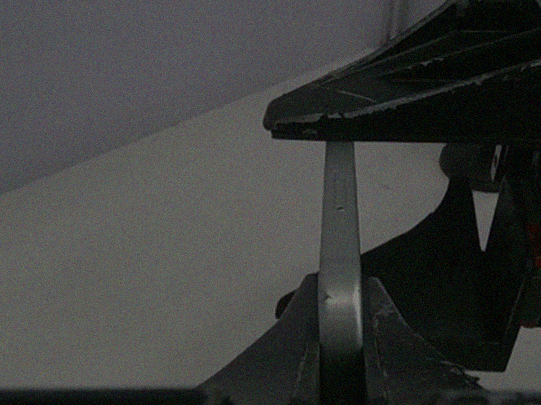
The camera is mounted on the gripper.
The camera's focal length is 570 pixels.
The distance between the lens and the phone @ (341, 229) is 123 millimeters.
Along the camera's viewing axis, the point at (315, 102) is 155 millimeters out.
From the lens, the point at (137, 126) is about 771 millimeters away.
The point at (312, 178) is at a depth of 702 millimeters.
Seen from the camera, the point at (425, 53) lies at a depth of 170 millimeters.
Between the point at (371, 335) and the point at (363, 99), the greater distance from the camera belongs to the point at (363, 99).
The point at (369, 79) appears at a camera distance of 162 millimeters.
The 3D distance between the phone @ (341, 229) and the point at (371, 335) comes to 29 millimeters.
